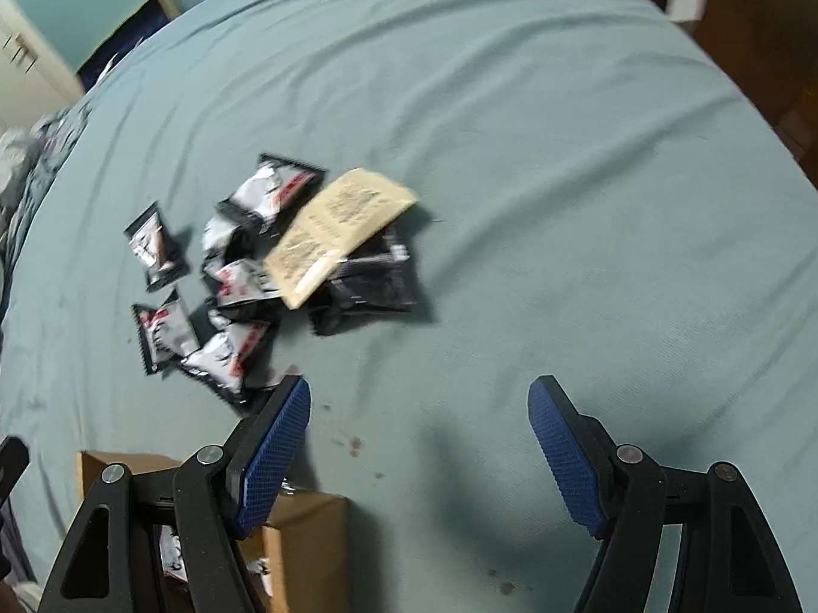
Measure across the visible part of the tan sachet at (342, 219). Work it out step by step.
True size ≈ 9.4 cm
Edge pixels: (274, 281), (387, 179)
Apparent size = √((387 − 274)² + (281 − 179)²) = 152 px
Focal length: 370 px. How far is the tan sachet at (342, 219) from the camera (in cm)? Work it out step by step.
Distance from the camera = focal length × true size ÷ apparent size = 370 × 9.4 ÷ 152 = 22.9 cm
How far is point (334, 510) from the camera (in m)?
0.168
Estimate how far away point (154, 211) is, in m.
0.248
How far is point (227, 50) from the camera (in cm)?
39.9
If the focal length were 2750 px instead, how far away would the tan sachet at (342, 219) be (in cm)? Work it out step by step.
Distance from the camera = focal length × true size ÷ apparent size = 2750 × 9.4 ÷ 152 = 170.1 cm
